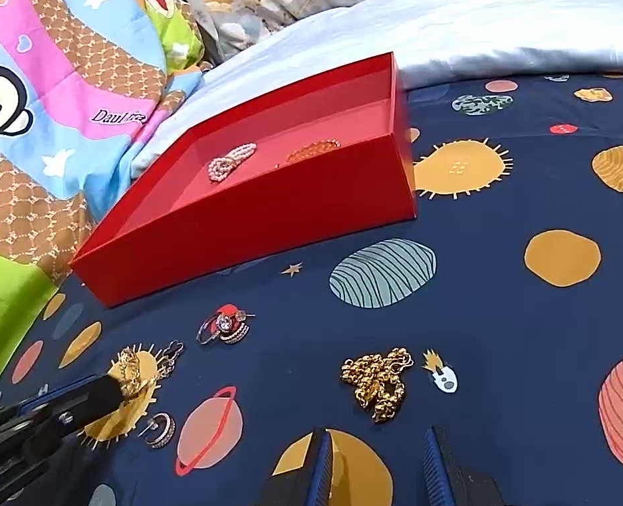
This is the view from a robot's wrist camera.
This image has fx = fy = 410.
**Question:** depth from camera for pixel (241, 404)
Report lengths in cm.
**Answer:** 16.3cm from the camera.

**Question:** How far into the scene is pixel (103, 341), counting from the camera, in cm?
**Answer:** That's 26.3cm.

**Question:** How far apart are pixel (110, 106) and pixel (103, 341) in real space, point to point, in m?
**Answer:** They're about 0.558m apart.

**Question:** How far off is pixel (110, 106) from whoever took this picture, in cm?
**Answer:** The camera is 65.4cm from pixel (110, 106).

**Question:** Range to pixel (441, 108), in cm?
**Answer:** Approximately 32.6cm.

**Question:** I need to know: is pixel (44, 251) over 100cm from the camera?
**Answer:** No.

